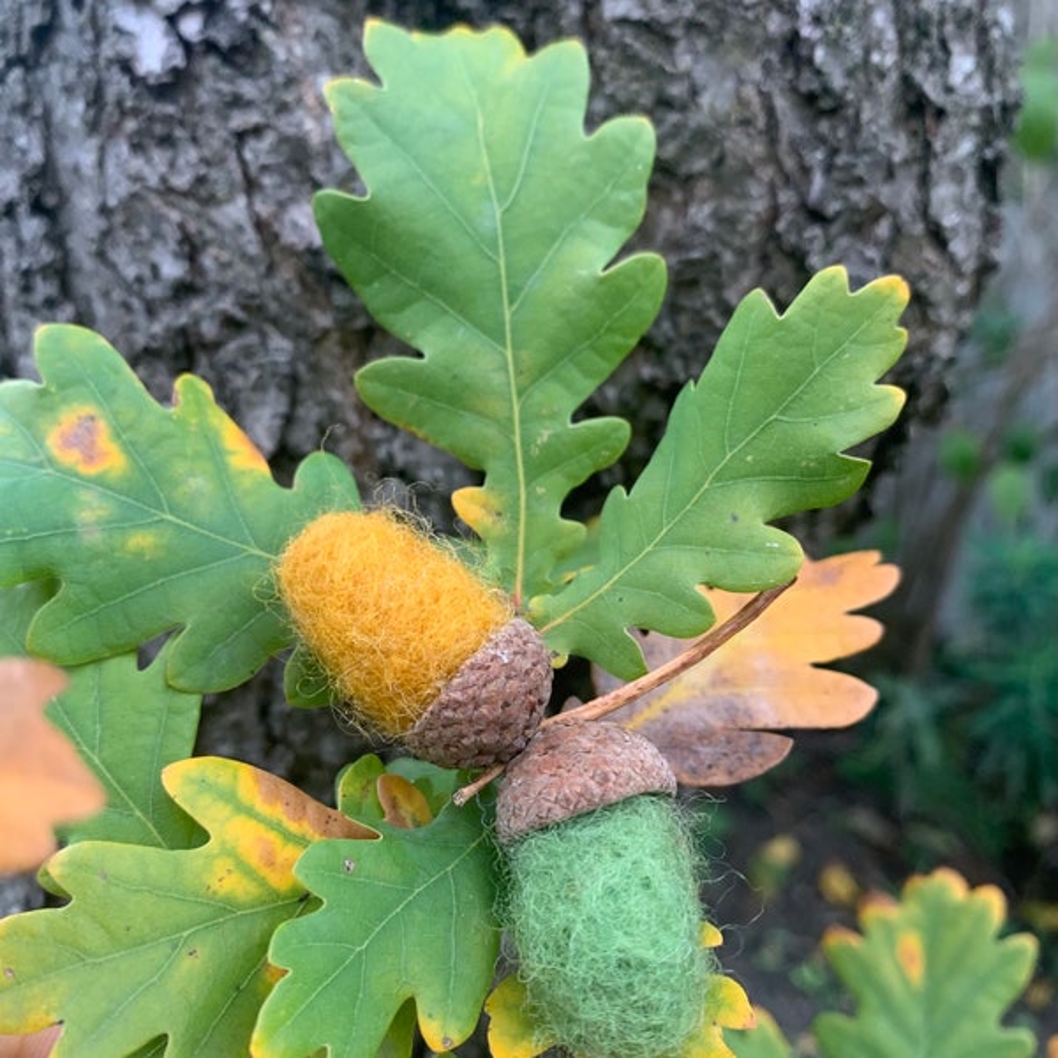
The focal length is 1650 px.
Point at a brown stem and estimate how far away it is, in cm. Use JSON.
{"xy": [646, 679], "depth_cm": 20.3}
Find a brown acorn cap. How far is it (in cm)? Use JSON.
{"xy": [577, 774], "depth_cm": 18.6}
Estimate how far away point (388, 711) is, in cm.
19.0
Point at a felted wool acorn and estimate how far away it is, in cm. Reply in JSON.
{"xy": [413, 637], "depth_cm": 18.8}
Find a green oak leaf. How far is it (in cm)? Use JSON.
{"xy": [496, 270], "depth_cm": 20.0}
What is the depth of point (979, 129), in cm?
28.4
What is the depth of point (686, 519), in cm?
19.8
